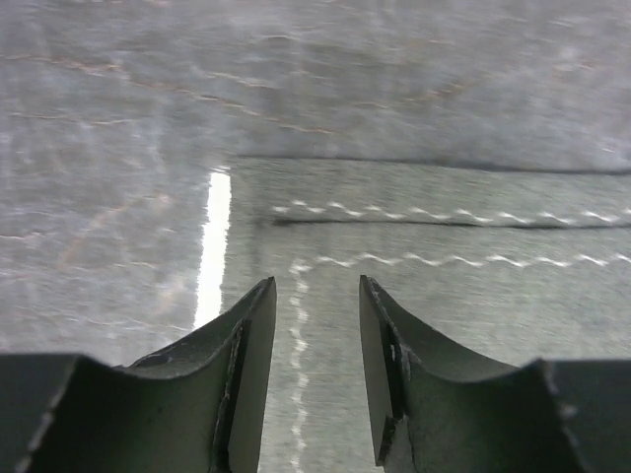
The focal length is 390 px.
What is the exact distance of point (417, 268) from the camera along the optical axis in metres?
0.196

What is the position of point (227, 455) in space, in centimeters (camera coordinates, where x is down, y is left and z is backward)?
(4.2, 1.8, -7.4)

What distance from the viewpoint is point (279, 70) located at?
0.547 ft

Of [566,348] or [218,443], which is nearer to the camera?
[218,443]

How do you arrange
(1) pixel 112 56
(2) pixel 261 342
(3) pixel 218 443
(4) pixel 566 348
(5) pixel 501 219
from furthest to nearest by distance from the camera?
1. (4) pixel 566 348
2. (5) pixel 501 219
3. (1) pixel 112 56
4. (2) pixel 261 342
5. (3) pixel 218 443

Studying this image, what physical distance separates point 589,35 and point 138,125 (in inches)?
8.13

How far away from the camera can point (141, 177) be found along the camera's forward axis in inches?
6.82

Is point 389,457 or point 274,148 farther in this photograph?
point 274,148

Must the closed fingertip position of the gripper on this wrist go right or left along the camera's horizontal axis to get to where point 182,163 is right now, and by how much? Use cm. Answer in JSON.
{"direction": "left", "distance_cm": 6.0}

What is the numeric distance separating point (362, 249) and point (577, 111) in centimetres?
12.2

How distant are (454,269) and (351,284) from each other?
5.4 centimetres

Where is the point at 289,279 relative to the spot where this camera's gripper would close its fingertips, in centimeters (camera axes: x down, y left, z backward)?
(0.2, 1.4, -4.1)

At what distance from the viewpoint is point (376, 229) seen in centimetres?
18.8

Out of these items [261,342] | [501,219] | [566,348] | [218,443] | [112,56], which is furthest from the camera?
[566,348]

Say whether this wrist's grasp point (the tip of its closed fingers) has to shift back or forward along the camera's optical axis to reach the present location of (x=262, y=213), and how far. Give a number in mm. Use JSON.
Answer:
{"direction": "forward", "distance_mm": 32}

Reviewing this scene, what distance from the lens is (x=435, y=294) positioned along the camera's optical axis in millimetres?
201

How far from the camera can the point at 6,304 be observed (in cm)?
18.3

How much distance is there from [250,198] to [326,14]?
0.086m

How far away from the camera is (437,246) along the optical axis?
193mm

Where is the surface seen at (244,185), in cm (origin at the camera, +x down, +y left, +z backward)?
(-2.4, 3.5, -17.7)

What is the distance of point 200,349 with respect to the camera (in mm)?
81

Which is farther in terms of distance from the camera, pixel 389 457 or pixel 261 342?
pixel 261 342

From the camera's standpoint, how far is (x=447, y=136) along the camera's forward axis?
18.1 centimetres

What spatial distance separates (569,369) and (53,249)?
20.6 centimetres

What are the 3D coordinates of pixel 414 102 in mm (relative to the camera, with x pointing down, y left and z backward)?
(-62, -43, -176)

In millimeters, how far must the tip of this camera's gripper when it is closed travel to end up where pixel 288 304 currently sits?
49

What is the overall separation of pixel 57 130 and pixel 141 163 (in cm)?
3.6
